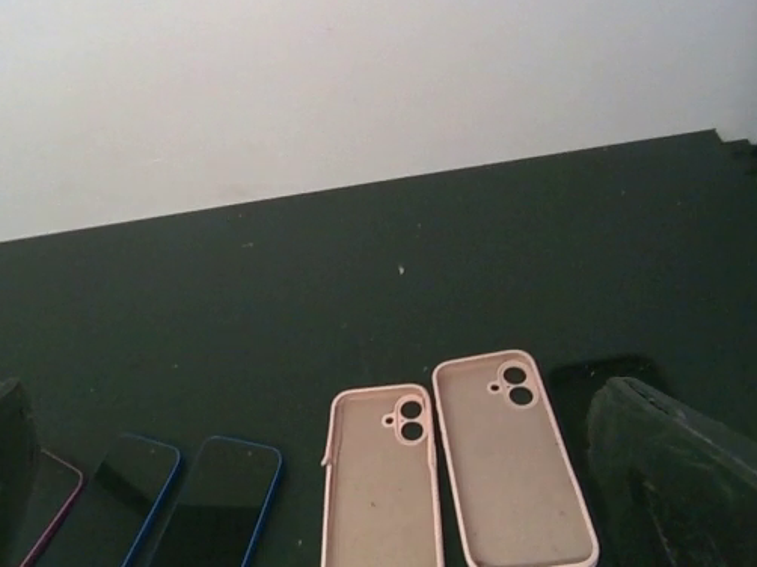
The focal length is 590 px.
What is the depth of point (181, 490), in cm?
43.8
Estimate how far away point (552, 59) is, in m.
0.546
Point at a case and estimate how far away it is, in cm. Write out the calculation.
Location: (380, 521)
Endpoints: (326, 475), (436, 475)
Apparent size = 436 − 326 = 110 px
Physical size ≈ 7.7 cm
Distance from the camera = focal length × physical size ÷ apparent size = 590 × 7.7 ÷ 110 = 41.3 cm
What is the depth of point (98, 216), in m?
0.761
